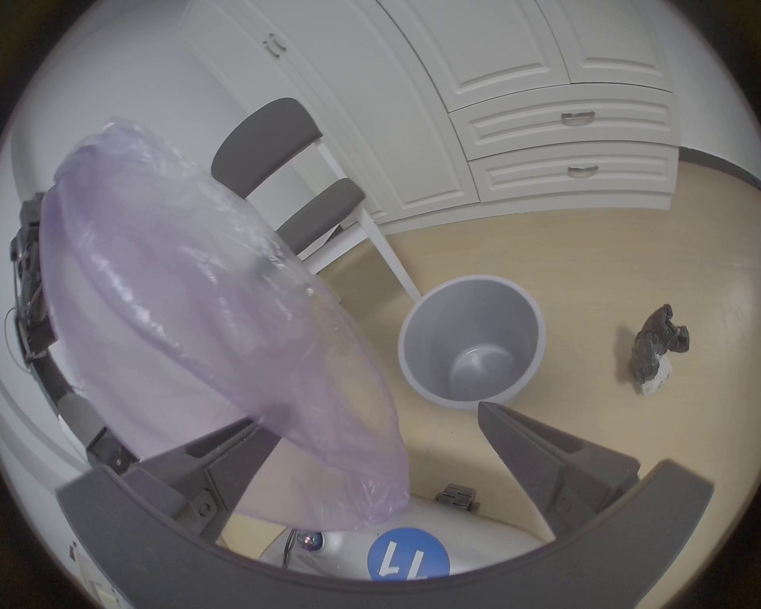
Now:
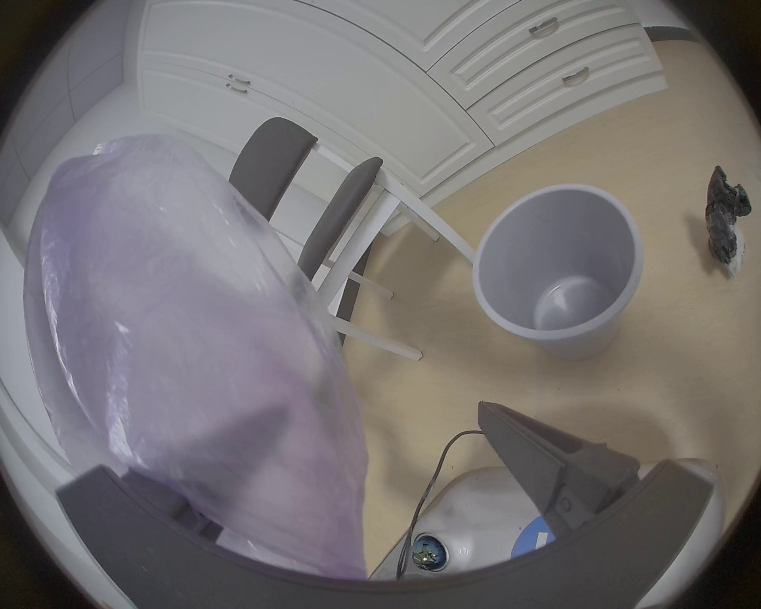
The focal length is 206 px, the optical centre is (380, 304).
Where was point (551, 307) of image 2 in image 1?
[468, 364]
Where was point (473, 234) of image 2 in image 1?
[430, 274]
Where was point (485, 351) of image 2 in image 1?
[403, 381]
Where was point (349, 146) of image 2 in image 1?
[351, 150]
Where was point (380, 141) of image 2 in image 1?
[381, 156]
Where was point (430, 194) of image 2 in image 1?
[407, 220]
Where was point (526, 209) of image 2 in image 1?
[468, 285]
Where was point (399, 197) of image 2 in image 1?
[368, 233]
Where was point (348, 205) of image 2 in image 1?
[319, 227]
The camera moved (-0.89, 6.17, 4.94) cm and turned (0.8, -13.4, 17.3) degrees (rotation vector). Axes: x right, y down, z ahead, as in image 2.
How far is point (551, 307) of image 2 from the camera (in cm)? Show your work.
Match in image 1: (468, 364)
Lens distortion: too large to triangulate
Depth by eye ≈ 36.4 cm
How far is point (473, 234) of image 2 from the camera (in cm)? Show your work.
Match in image 1: (430, 274)
Lens distortion: too large to triangulate
Depth by eye ≈ 65.9 cm
